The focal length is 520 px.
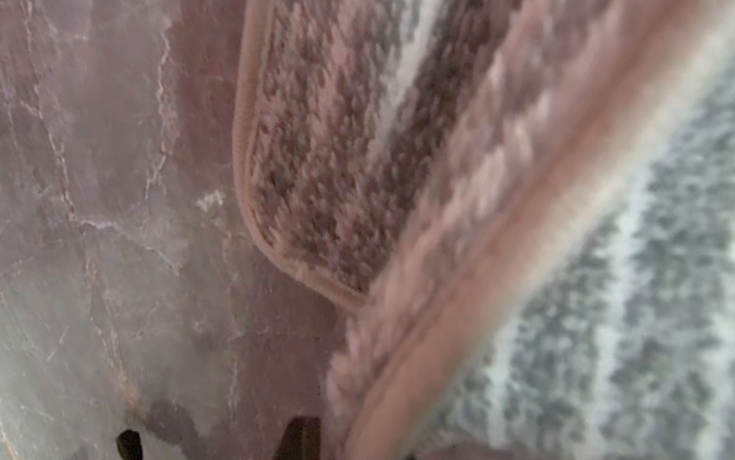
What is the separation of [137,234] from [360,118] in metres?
0.084

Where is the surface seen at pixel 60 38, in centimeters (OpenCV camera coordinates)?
(-8.5, -5.0, 13.3)

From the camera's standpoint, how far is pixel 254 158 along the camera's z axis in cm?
12.0

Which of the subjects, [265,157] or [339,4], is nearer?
[339,4]

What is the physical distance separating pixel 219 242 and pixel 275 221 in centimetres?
2.2

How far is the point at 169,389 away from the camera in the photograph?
6.81 inches

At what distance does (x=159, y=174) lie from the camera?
5.38 inches

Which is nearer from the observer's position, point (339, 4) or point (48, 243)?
point (339, 4)

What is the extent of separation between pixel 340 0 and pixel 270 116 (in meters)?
0.030

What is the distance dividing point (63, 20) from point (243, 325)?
92 millimetres

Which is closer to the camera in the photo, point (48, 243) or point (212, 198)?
point (212, 198)

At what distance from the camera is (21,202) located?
170 millimetres

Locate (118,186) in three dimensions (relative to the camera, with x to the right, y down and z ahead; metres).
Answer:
(-0.072, -0.012, 0.146)

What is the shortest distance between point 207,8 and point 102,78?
0.043 m

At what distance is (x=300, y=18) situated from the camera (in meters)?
0.100

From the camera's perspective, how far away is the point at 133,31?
12.1 cm

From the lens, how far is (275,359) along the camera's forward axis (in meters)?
0.145

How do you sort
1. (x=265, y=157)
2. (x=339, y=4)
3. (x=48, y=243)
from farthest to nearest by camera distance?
(x=48, y=243) → (x=265, y=157) → (x=339, y=4)

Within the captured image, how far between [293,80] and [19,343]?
17.4 centimetres

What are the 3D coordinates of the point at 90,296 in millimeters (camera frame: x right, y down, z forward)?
(-93, 20, 173)

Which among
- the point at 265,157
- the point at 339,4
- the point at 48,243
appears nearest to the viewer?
the point at 339,4

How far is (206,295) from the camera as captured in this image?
5.80 inches

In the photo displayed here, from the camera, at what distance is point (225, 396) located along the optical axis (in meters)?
0.161
